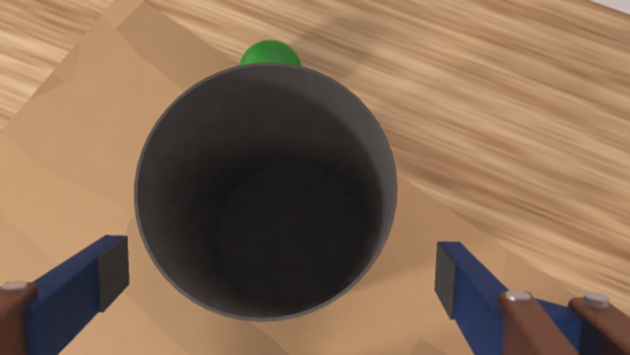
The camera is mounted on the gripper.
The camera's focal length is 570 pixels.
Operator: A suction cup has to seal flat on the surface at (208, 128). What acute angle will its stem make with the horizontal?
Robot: 1°
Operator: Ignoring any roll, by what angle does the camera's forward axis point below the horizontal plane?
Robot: 77°
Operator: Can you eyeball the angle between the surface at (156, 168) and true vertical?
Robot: 0°
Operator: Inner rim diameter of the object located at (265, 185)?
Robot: 3.7 inches
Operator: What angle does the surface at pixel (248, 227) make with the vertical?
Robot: 90°
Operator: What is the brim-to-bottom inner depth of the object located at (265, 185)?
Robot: 5.6 inches
